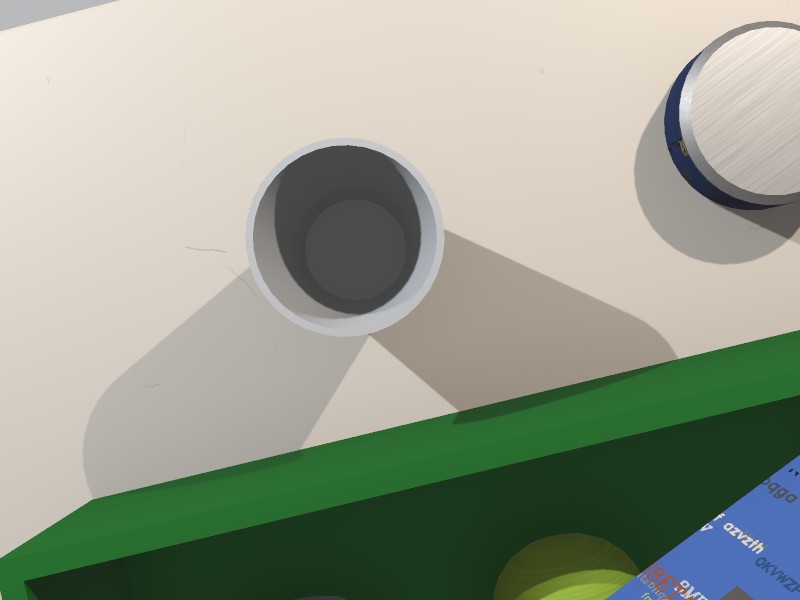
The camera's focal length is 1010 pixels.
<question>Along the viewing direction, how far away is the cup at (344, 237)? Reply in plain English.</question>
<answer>Relative to the camera, the cup at (344, 237) sits at a depth of 491mm.</answer>
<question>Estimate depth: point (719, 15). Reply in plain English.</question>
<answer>From where the picture was taken, point (719, 15) is about 495mm away.</answer>
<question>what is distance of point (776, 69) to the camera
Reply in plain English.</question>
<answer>Point (776, 69) appears at a camera distance of 460mm.</answer>
